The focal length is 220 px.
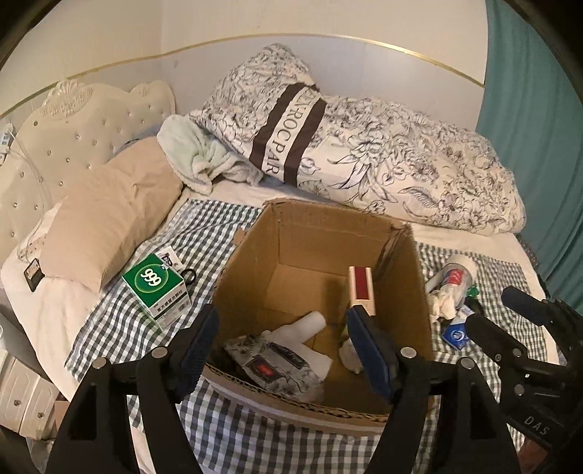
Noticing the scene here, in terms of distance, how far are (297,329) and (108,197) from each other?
0.53 metres

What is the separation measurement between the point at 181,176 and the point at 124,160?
0.21m

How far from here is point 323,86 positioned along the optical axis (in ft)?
3.18

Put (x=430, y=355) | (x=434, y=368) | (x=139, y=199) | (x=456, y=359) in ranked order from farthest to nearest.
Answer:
1. (x=139, y=199)
2. (x=456, y=359)
3. (x=430, y=355)
4. (x=434, y=368)

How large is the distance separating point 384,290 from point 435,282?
162 mm

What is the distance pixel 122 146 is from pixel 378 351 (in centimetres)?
135.4

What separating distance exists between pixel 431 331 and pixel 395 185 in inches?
16.81

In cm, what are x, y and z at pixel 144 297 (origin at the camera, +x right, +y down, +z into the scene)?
(-20.6, 7.0, 28.5)

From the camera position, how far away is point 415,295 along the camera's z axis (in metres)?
0.24

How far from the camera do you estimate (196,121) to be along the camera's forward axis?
0.59 m

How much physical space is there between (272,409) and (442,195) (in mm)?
632

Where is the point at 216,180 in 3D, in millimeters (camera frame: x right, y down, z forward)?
(-219, -231, 699)

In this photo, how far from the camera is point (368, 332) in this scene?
85 millimetres

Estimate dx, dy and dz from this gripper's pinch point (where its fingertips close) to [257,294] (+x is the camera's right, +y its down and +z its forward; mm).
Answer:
(-39, 34, 214)

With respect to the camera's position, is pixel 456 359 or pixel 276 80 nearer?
pixel 456 359

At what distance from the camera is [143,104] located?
96.8 cm

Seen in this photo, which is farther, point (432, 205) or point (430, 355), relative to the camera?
point (432, 205)

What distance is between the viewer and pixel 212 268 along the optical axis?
0.43 metres

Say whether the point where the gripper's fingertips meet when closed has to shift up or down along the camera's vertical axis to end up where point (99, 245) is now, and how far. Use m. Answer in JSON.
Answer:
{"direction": "up", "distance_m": 0.045}

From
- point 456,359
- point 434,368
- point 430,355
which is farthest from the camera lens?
point 456,359

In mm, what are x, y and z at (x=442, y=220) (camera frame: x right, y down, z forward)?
(451, -85, 512)

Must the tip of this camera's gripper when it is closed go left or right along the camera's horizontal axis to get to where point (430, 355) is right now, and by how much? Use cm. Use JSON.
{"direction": "right", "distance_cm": 14.3}

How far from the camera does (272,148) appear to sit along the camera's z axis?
511 mm

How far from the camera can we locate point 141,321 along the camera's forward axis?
0.32m

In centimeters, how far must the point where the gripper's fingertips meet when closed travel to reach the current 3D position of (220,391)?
15.4

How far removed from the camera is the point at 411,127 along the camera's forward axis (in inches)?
23.30

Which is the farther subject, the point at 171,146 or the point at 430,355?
the point at 171,146
